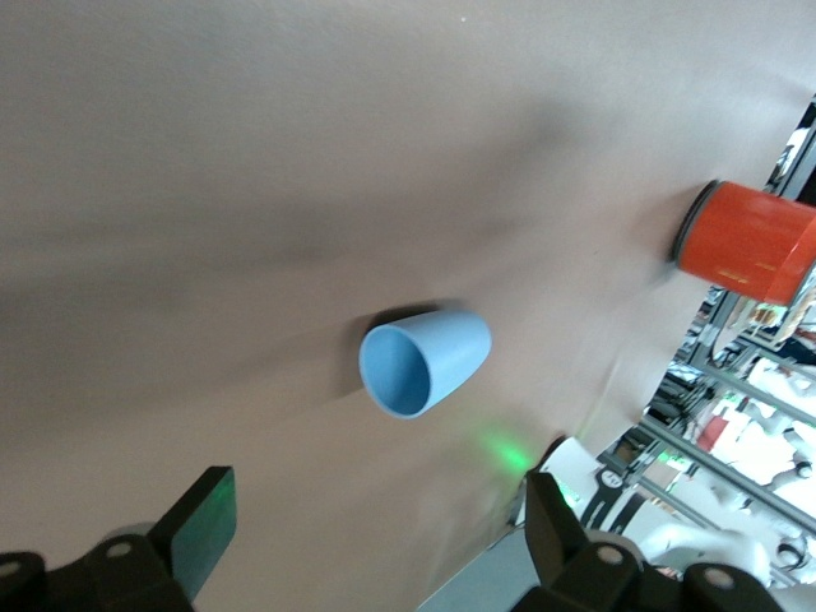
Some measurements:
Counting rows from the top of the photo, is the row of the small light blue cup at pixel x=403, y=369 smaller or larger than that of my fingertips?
smaller
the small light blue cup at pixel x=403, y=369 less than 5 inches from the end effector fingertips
no
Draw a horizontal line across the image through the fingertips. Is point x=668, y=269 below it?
no
